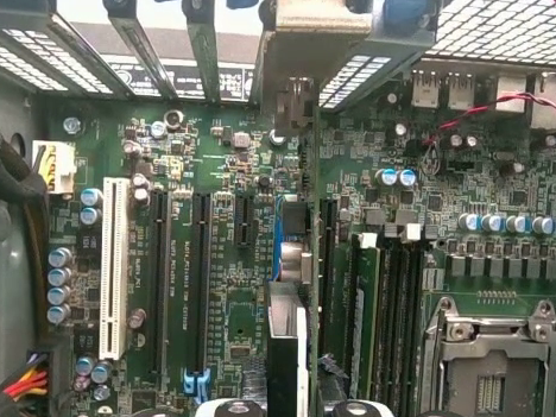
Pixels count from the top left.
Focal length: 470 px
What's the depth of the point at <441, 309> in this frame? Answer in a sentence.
The point at <441, 309> sits 23 cm from the camera.
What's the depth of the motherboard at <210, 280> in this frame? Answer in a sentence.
The motherboard at <210, 280> sits 23 cm from the camera.
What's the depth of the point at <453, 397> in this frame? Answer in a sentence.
The point at <453, 397> sits 24 cm from the camera.
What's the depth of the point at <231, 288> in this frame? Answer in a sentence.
The point at <231, 288> sits 23 cm from the camera.
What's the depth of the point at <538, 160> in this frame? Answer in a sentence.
The point at <538, 160> sits 25 cm from the camera.
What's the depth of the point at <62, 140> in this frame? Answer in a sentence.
The point at <62, 140> sits 23 cm from the camera.
